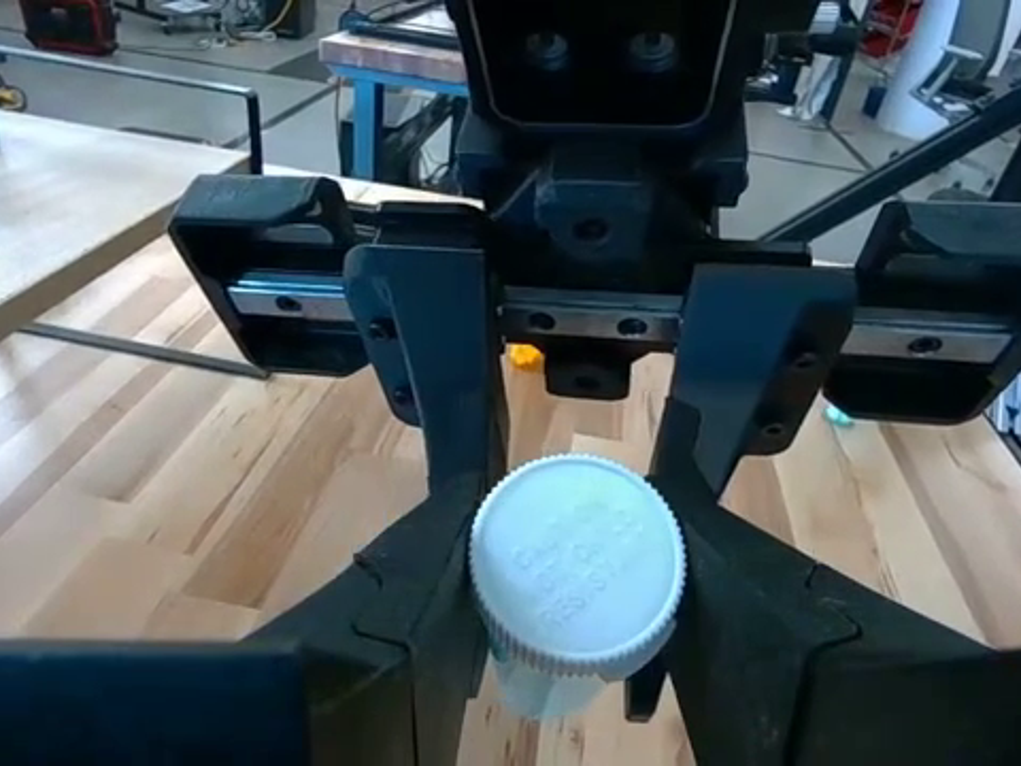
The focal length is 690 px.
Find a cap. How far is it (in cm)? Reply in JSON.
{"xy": [575, 539], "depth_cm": 8.6}
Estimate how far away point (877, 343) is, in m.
0.143
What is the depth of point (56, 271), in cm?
25.1
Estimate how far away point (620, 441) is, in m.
0.448
